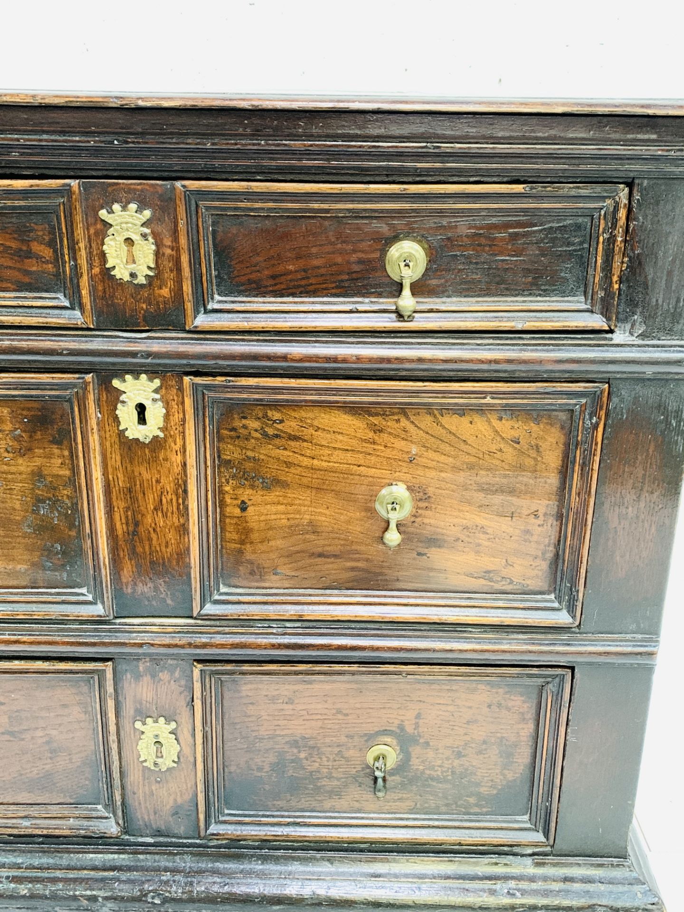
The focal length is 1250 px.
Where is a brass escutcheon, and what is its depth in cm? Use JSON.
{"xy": [128, 243], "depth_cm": 108.1}
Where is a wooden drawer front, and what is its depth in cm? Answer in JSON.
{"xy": [356, 236], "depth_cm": 108.3}
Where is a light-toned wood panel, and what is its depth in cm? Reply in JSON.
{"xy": [452, 479], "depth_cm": 114.0}
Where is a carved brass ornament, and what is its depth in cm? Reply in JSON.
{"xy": [406, 272], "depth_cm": 107.9}
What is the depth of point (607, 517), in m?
1.139
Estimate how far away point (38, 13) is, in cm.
142.3
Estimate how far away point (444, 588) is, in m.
1.174
